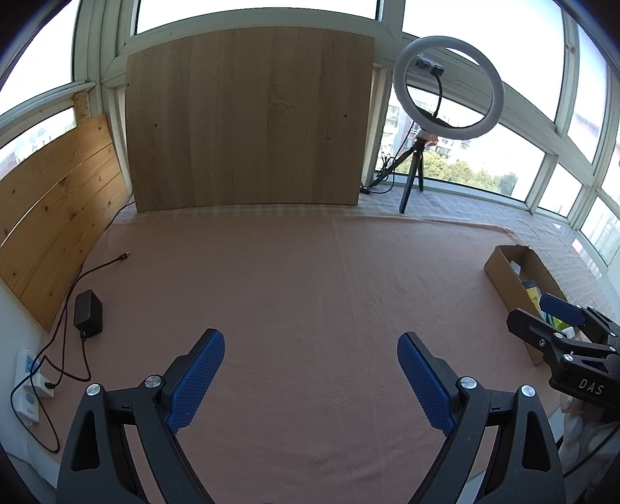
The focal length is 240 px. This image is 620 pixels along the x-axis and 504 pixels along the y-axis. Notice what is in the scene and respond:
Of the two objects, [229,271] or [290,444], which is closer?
[290,444]

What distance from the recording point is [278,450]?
0.644 feet

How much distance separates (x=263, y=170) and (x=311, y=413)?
0.454m

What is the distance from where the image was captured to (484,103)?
0.433 meters

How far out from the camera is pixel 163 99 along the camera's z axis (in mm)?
341

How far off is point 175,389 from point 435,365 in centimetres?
9.7

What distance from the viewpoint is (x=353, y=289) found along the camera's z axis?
0.366 meters

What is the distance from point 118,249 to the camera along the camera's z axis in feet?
1.246

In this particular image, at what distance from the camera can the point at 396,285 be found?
0.378m

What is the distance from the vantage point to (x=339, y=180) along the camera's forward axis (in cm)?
50.8

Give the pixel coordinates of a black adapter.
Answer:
(88,313)

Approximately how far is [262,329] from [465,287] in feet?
1.218

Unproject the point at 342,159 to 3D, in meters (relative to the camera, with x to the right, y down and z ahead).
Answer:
(0.068, -0.228, 0.481)

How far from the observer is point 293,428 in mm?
217

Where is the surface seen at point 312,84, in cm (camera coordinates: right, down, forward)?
(0.3, -36.1, 38.0)

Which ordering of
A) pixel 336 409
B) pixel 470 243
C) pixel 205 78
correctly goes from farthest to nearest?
pixel 470 243
pixel 205 78
pixel 336 409

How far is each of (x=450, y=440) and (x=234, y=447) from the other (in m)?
0.241

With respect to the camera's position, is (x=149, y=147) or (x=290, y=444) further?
(x=149, y=147)
